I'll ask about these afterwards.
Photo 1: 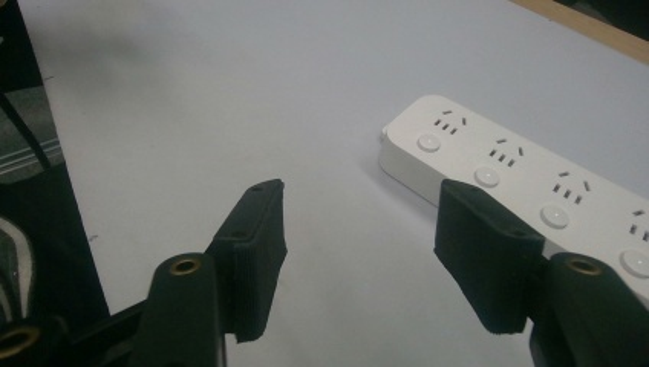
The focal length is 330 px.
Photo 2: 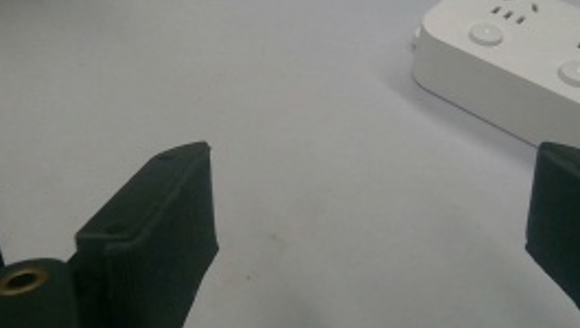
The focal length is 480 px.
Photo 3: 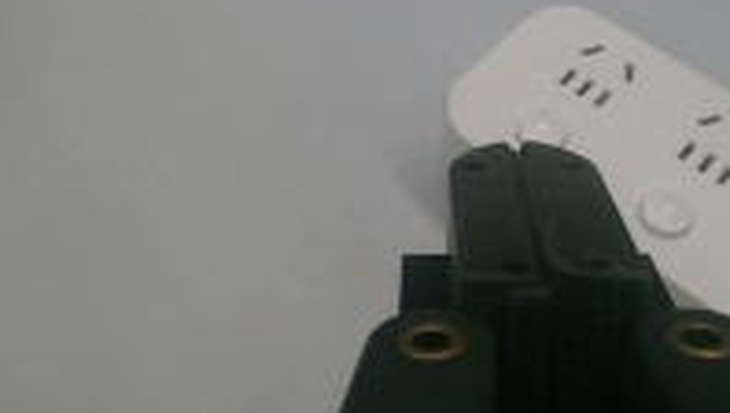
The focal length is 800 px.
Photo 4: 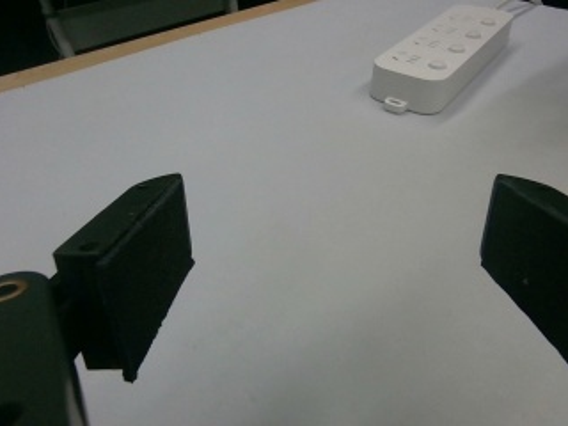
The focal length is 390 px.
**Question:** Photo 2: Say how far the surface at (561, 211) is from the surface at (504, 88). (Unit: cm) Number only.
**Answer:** 12.3

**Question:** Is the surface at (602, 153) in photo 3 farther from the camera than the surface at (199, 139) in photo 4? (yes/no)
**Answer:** No.

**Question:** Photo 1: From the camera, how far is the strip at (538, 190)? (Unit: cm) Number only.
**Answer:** 19.6

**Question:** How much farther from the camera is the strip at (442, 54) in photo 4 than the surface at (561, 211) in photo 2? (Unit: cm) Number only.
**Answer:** 25.0

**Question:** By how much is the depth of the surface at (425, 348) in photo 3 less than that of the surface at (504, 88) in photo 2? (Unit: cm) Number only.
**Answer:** 12.1

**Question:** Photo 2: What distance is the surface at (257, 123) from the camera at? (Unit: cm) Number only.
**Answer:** 22.1

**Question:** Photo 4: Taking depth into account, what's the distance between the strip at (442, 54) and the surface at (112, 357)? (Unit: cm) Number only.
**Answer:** 35.6

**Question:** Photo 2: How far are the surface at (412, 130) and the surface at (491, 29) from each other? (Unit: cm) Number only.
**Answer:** 5.7

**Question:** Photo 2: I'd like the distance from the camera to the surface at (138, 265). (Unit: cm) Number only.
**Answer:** 6.7

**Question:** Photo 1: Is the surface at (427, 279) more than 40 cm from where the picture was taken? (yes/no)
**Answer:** No.

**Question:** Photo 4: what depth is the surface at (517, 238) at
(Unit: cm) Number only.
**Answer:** 8.9

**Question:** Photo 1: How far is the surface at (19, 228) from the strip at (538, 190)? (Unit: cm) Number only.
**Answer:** 39.1

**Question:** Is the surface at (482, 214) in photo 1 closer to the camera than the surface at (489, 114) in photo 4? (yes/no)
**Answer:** Yes.

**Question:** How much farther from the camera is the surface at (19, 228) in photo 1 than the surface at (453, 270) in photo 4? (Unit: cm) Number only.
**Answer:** 7.0

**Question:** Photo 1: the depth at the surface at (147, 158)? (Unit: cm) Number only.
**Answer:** 24.7

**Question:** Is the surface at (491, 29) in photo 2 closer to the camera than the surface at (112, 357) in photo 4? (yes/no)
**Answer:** No.

